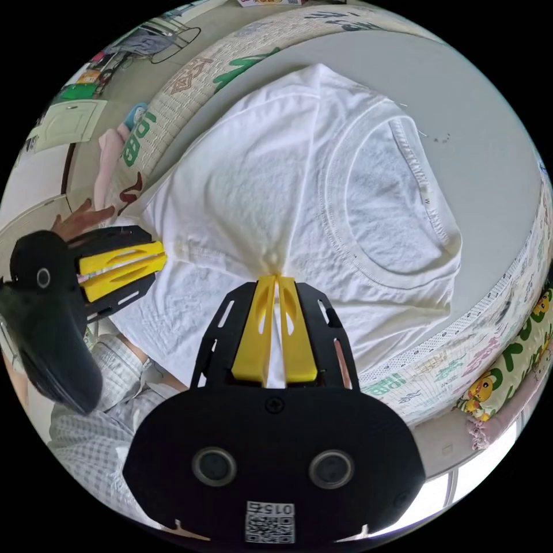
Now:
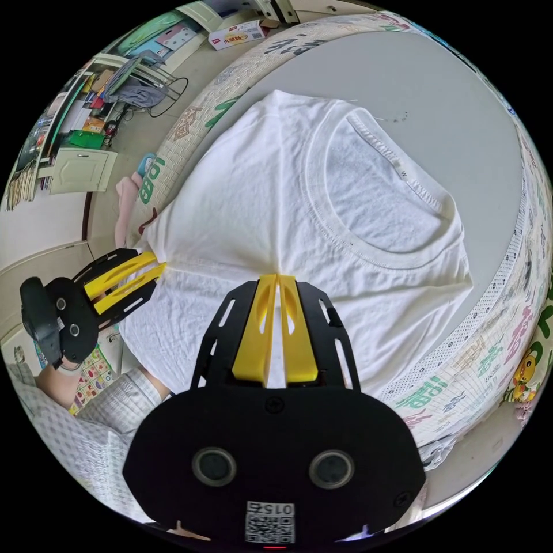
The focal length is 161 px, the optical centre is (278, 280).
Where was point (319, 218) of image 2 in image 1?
[330, 224]
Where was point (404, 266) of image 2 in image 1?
[395, 285]
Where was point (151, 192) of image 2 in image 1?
[137, 153]
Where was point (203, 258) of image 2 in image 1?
[194, 240]
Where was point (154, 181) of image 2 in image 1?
[141, 141]
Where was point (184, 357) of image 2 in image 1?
[167, 330]
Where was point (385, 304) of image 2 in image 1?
[369, 313]
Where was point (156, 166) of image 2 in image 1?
[146, 123]
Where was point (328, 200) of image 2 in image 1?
[344, 207]
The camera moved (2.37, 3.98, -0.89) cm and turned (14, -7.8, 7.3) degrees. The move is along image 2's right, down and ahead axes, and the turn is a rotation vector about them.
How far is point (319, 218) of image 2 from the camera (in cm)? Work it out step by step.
In image 1: (330, 224)
Lens distortion: small
With the camera's turn undone = (330, 224) rotated by (-14, 7.8, -7.3) degrees = (346, 256)
Disparity in y = 256 − 218 = 38 px
Pixels from centre = 256 − 280 = -24 px
Depth = (focal length × move down − pixels from centre × move ahead) ÷ disparity = (161 × 3.98 − (-24) × (-0.89)) ÷ 38 = (640.78 − 21.36) ÷ 38 = 619.42 ÷ 38 = 16.3 cm
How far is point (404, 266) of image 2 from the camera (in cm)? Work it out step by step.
In image 1: (395, 285)
Lens distortion: too large to triangulate
Estimated depth ≈ 15.2 cm
